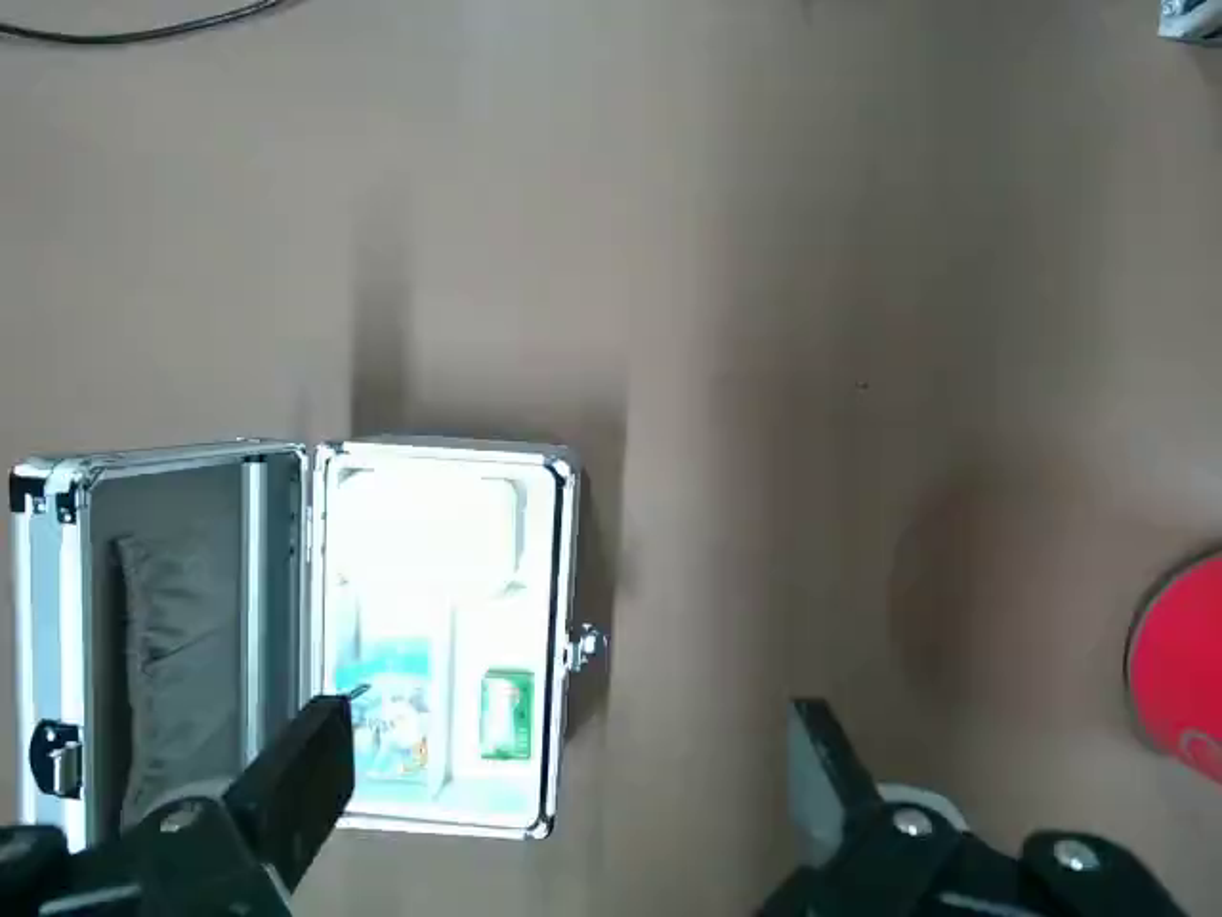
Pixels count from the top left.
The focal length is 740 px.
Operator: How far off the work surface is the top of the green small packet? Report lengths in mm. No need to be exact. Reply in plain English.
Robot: The top of the green small packet is 101 millimetres above the work surface.
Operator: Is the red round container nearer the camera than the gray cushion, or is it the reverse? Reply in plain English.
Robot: Depth-wise, of the red round container and the gray cushion, the nearer is the gray cushion.
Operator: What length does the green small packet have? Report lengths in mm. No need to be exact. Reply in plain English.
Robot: The overall length of the green small packet works out to 62 millimetres.
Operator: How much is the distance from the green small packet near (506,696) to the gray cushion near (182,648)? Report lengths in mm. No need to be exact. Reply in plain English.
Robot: The vector from the green small packet near (506,696) to the gray cushion near (182,648) has a length of 197 millimetres.
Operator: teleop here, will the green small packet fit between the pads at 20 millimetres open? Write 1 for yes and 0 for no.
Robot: 0
